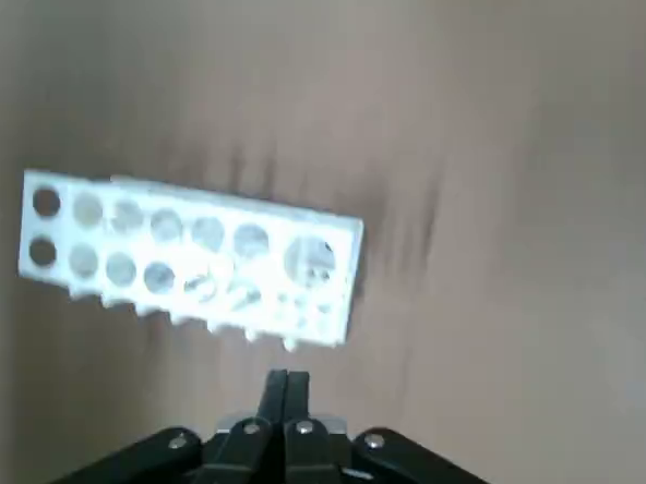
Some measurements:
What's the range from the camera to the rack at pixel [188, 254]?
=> 256 millimeters
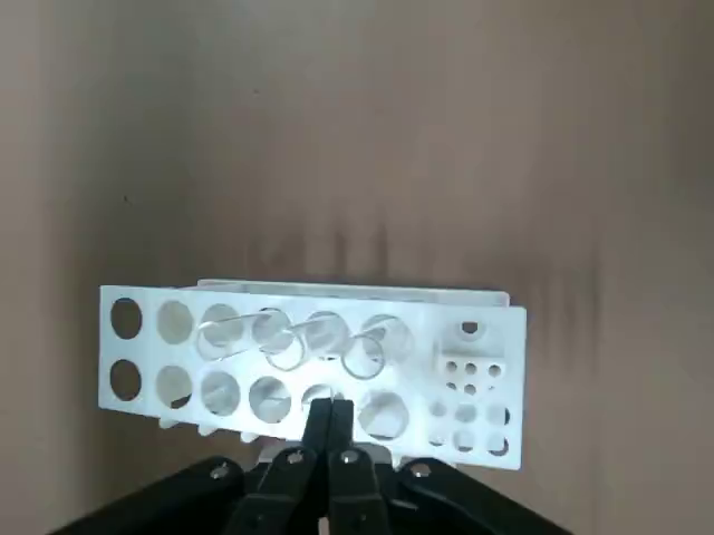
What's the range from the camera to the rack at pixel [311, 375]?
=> 202 millimeters
